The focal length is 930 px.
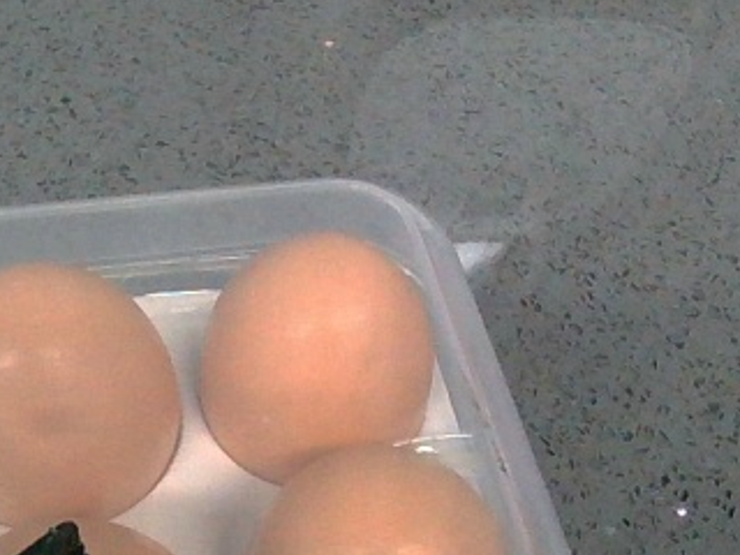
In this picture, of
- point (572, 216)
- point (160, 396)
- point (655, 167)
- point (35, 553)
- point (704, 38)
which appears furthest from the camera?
point (704, 38)

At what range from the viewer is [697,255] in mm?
259

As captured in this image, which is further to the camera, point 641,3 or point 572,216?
point 641,3

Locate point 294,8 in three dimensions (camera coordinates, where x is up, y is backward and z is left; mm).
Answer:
(86, -306, 24)

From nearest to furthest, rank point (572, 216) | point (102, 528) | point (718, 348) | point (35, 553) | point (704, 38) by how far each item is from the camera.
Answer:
point (35, 553) → point (102, 528) → point (718, 348) → point (572, 216) → point (704, 38)

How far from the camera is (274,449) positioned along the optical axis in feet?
0.47

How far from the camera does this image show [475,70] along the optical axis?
0.984 ft

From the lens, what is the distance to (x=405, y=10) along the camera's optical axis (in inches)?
12.44

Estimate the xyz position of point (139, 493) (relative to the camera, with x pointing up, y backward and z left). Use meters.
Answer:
(-0.034, -0.141, 0.036)

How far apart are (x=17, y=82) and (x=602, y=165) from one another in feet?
0.55

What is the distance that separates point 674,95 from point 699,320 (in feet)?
0.33

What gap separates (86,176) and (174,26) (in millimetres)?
71

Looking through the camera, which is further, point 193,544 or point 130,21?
point 130,21

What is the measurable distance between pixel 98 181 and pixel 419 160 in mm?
88

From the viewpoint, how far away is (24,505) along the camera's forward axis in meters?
0.13

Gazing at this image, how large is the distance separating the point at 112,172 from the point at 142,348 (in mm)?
111

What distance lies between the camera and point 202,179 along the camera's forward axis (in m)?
0.24

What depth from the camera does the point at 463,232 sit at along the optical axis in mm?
249

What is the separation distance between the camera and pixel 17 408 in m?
0.13

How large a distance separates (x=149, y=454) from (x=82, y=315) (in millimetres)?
23

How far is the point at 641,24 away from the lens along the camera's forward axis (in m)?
0.34

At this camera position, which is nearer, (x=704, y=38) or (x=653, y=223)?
(x=653, y=223)

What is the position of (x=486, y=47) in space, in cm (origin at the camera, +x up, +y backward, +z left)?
(7.5, -31.0, -3.8)
